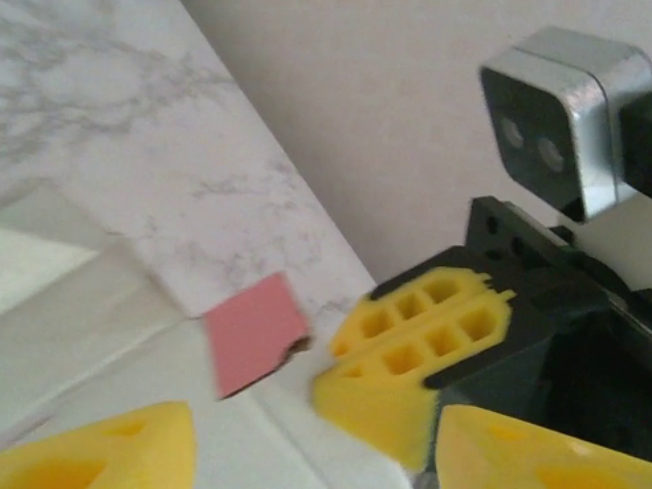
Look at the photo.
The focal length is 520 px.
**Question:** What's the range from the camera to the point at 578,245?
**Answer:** About 17.7 centimeters from the camera.

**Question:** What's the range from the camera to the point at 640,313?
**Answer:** About 15.0 centimeters from the camera.

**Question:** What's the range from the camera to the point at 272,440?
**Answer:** About 16.0 centimeters from the camera.

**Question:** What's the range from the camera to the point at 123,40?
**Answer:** About 52.4 centimeters from the camera.

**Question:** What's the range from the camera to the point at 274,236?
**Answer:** About 55.4 centimeters from the camera.

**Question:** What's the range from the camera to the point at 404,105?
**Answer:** About 65.1 centimeters from the camera.

